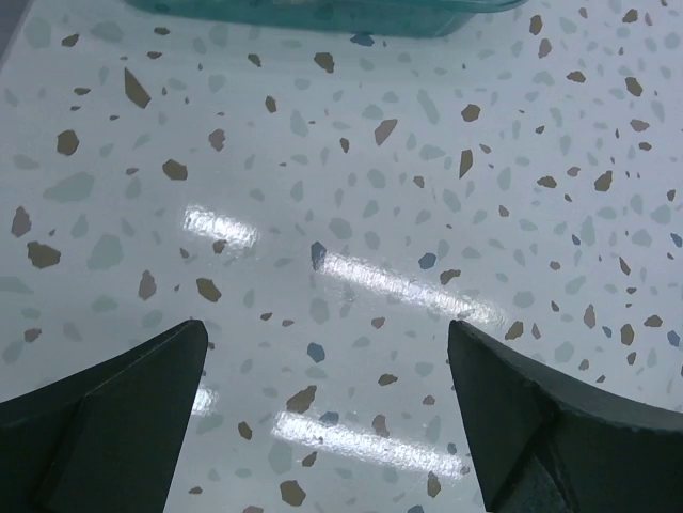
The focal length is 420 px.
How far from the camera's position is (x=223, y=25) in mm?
324

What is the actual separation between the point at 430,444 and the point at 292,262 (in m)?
0.178

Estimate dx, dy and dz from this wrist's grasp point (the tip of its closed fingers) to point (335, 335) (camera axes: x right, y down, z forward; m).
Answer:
(-0.002, 0.033, 0.170)

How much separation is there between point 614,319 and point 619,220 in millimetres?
89

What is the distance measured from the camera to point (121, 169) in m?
0.300

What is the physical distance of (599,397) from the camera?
82mm

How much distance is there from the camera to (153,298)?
0.296 meters

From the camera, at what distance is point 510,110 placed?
0.364m

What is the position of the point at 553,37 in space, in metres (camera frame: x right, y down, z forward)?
(0.189, -0.205, 0.379)

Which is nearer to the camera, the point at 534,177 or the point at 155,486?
the point at 155,486

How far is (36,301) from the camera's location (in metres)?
0.282

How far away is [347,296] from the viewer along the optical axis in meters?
0.322

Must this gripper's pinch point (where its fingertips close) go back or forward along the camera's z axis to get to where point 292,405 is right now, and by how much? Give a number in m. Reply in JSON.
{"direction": "forward", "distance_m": 0.159}

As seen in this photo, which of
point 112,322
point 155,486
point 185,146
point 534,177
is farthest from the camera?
point 534,177

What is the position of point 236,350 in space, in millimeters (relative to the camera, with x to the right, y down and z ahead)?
(-82, 66, 303)

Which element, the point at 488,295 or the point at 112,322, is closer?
the point at 112,322

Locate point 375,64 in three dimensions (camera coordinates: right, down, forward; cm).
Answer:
(2.2, -16.2, 34.4)

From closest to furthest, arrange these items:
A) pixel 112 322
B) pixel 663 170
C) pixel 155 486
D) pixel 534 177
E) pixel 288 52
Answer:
pixel 155 486, pixel 112 322, pixel 288 52, pixel 534 177, pixel 663 170

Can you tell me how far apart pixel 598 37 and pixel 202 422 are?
0.480 metres

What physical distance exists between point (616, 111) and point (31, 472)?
47.2 centimetres

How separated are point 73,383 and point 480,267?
308 millimetres

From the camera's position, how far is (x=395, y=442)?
319mm

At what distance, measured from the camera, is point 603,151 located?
379mm

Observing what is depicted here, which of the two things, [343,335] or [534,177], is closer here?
[343,335]

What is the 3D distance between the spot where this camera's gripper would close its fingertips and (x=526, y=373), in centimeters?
7.2

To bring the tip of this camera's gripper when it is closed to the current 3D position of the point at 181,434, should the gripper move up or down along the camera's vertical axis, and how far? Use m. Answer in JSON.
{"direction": "down", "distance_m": 0.029}

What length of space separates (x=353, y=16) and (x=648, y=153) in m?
0.300
